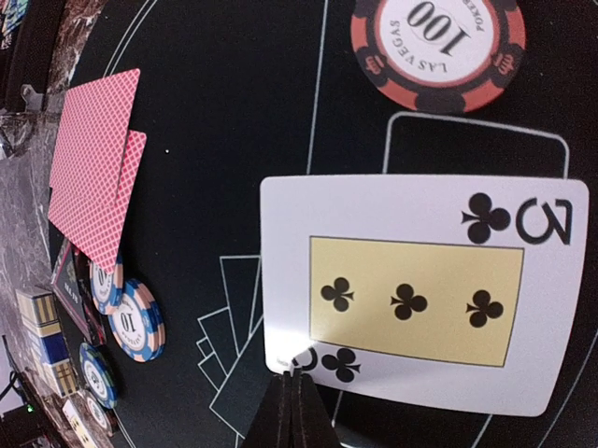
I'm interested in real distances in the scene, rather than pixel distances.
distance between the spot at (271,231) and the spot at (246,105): 3.9 cm
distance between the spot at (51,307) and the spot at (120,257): 15.1 cm
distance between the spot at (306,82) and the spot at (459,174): 4.7 cm
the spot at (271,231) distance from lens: 9.3 cm
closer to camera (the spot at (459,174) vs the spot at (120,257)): the spot at (459,174)
